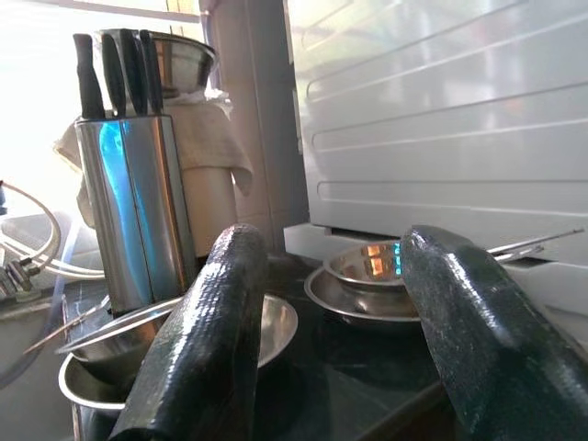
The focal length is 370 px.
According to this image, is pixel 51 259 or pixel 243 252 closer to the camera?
pixel 243 252

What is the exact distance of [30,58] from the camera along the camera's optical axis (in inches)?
23.84

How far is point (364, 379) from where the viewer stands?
0.904ft

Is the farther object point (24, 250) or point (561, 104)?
point (24, 250)

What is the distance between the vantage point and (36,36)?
0.61 meters

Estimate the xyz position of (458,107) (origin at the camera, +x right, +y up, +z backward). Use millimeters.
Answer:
(194, 124, -428)

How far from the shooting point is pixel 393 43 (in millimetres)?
489

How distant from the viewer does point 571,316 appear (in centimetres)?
35.6

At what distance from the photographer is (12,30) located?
594 mm

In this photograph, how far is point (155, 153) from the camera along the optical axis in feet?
1.45

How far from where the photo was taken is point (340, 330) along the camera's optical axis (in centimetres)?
34.8

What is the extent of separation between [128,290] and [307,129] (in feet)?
1.31

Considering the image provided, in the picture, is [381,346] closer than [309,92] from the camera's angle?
Yes

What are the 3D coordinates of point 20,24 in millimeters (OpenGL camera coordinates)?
(-446, 310, -601)

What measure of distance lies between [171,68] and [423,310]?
0.54 meters

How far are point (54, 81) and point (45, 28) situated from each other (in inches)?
3.46

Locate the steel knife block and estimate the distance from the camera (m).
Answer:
[138,183], 0.436 m

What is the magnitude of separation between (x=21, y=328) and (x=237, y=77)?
0.59 m
